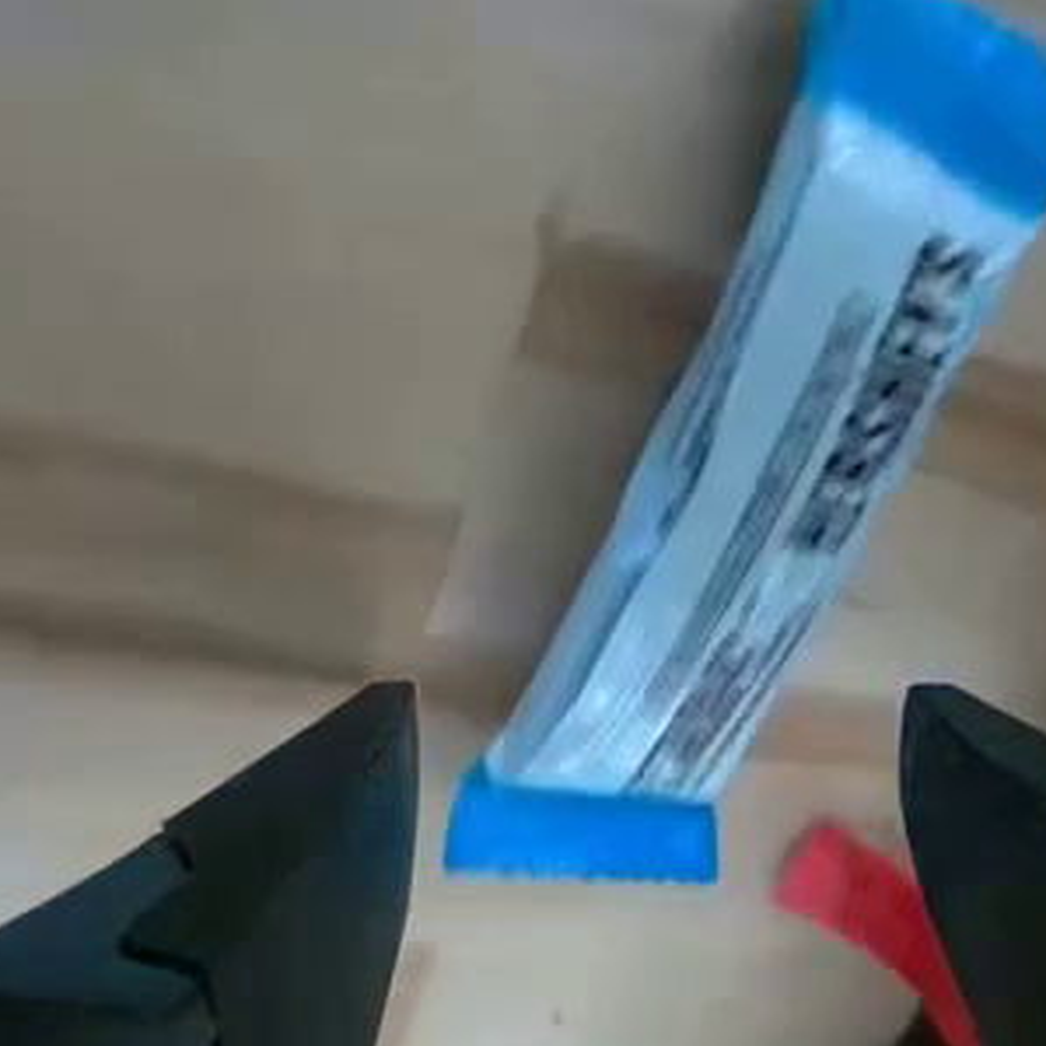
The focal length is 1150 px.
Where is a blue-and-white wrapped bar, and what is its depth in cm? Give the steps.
Position in the image: (771, 460)
Opposite edges: (588, 875), (977, 7)
Apparent span = sqrt((977 - 588)**2 + (875 - 7)**2) = 951 px
True span ~ 9.2 cm
Distance = focal length * true span / apparent span = 1150 * 9.2 / 951 = 11.1 cm
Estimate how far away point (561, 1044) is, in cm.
15.5
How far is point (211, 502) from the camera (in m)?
0.105
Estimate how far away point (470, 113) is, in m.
0.095
